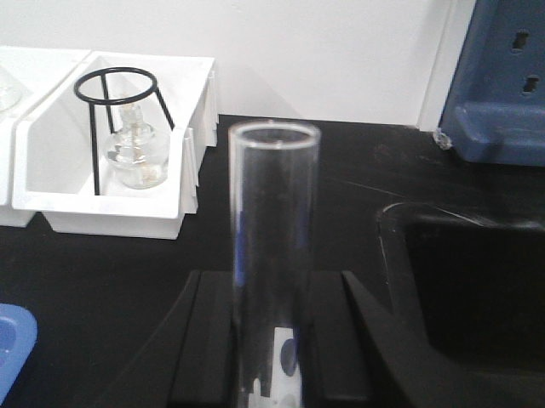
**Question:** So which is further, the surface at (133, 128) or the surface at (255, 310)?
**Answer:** surface at (133, 128)

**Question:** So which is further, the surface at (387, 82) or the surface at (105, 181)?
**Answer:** surface at (387, 82)

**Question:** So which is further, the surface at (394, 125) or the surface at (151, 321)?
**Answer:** surface at (394, 125)

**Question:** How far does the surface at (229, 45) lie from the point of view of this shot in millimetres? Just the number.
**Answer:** 579

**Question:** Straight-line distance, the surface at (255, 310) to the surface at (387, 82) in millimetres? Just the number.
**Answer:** 560

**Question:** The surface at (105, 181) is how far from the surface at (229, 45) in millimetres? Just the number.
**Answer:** 247

